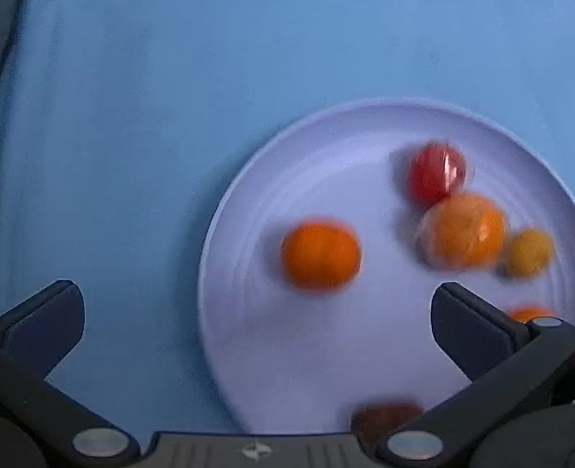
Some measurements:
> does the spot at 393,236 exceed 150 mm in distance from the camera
yes
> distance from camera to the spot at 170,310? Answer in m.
0.252 m
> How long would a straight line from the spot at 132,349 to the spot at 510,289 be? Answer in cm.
18.7 cm
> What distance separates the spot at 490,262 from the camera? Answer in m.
0.246 m
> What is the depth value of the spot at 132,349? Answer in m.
0.243 m
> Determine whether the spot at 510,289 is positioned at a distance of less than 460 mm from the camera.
yes
